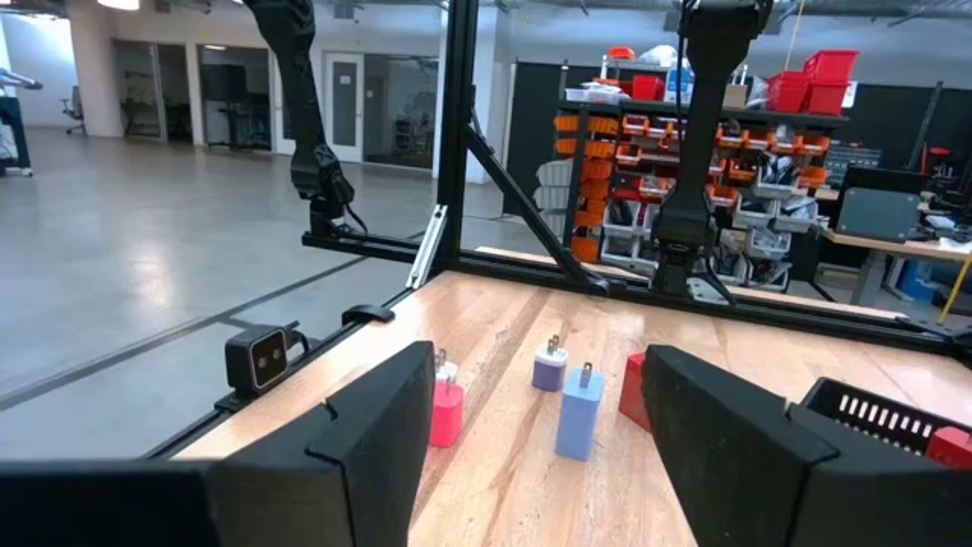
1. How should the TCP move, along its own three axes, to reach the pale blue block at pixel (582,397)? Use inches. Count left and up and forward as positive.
(-2.4, -6.4, 8.7)
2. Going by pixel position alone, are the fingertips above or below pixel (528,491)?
Above.
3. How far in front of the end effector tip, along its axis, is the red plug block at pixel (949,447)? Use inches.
7.3
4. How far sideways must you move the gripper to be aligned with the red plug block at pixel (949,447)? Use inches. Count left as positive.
-12.4
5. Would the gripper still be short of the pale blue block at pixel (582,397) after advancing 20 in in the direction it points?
Nope.
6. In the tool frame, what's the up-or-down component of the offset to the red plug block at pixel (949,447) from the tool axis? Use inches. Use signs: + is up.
-7.1
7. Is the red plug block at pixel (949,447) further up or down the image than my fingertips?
Down.
